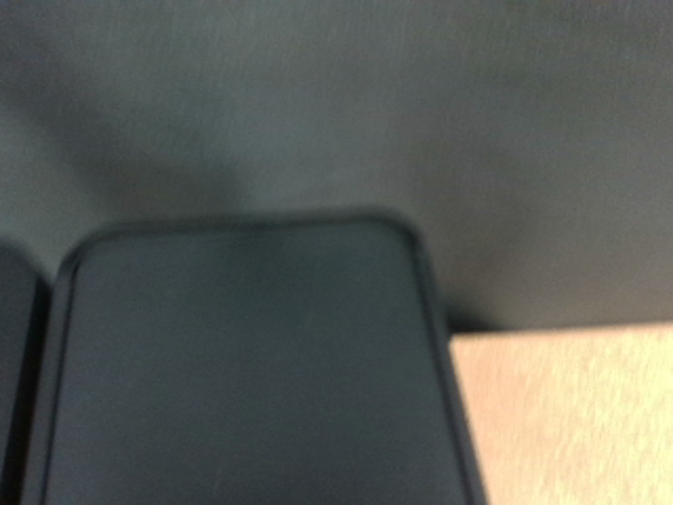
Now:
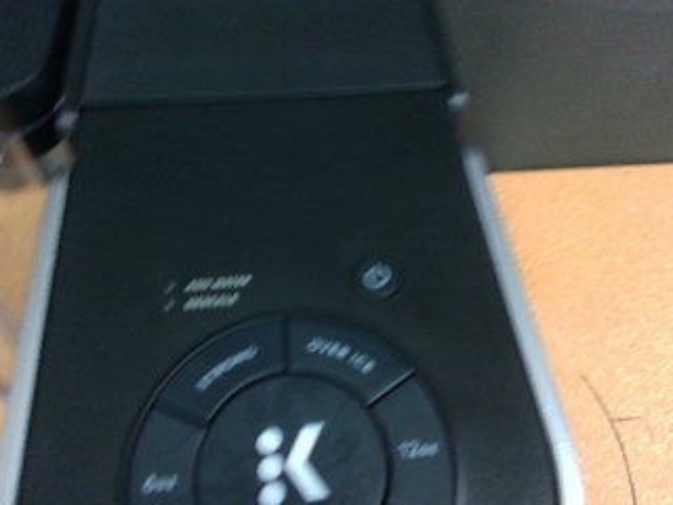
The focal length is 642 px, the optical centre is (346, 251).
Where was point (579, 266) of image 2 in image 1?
[613, 456]
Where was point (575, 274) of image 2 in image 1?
[609, 467]
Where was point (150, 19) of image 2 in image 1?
[117, 485]
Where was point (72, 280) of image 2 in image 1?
out of view
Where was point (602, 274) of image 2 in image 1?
[638, 466]
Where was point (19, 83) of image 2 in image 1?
out of view
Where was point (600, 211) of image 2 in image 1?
[634, 385]
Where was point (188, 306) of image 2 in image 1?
out of view
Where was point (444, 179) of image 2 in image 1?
out of view
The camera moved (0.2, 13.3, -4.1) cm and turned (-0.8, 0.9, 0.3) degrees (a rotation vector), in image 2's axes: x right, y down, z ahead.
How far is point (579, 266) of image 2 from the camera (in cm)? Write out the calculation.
Match in image 1: (613, 456)
Lens distortion: small
With the camera's turn undone = (613, 456) rotated by (0.8, -0.9, -0.3) degrees = (601, 444)
Disparity in y = 444 − 266 = 178 px
Pixels from centre = 444 − 251 = 193 px
Depth = (focal length × move down − pixels from centre × move ahead) / disparity = (642 × 13.3 − 193 × (-4.1)) / 178 = (8538.6 − (-791.3)) / 178 = 9329.9 / 178 = 52.4 cm
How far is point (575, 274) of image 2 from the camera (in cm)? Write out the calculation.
Match in image 1: (609, 467)
Lens distortion: small
With the camera's turn undone = (609, 467) rotated by (0.8, -0.9, -0.3) degrees = (597, 454)
Disparity in y = 454 − 274 = 180 px
Pixels from centre = 454 − 251 = 203 px
Depth = (focal length × move down − pixels from centre × move ahead) / disparity = (642 × 13.3 − 203 × (-4.1)) / 180 = (8538.6 − (-832.3)) / 180 = 9370.9 / 180 = 52.1 cm
